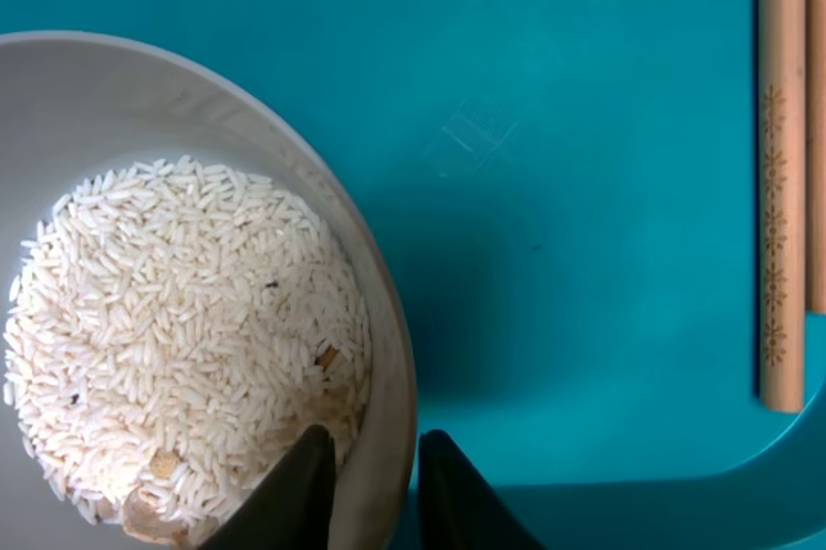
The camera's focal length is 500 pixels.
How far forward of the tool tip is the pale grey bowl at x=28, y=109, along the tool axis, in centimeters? 2.8cm
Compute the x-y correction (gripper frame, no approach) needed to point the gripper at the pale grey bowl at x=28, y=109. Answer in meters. 0.066m left / 0.060m up
